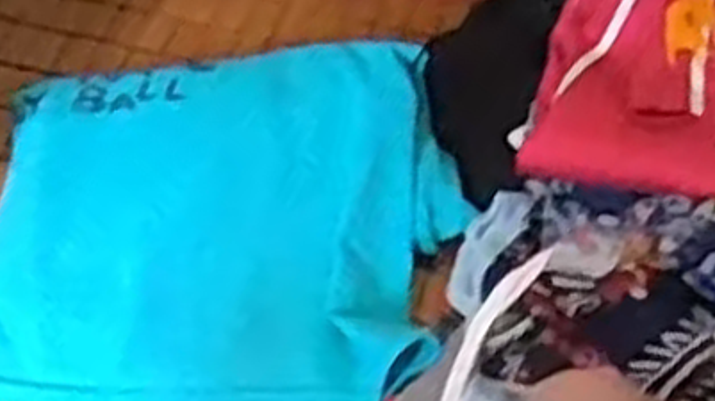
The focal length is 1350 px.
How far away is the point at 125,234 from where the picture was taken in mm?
707

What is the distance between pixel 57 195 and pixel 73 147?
3.1cm

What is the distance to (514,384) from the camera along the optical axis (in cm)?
59.3

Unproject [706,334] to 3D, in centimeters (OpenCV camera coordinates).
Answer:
(14.0, 5.3, 54.3)

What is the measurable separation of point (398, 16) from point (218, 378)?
11.78 inches

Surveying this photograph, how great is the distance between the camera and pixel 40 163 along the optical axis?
28.81 inches

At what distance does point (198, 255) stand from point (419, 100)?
0.147 metres

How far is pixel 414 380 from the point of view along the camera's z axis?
658mm

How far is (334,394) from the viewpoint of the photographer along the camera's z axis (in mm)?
670

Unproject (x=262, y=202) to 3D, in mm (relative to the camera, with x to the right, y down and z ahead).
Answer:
(-50, 1, 715)

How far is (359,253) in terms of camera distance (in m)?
0.701

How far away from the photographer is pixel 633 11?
23.24 inches

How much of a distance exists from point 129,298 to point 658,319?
275mm

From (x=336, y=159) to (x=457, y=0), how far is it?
6.91 inches

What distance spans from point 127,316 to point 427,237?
0.528 feet

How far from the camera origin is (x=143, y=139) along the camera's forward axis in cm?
73.0

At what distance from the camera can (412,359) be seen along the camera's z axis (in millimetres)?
662

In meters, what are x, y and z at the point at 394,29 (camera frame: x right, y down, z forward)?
(0.024, -0.111, 0.869)
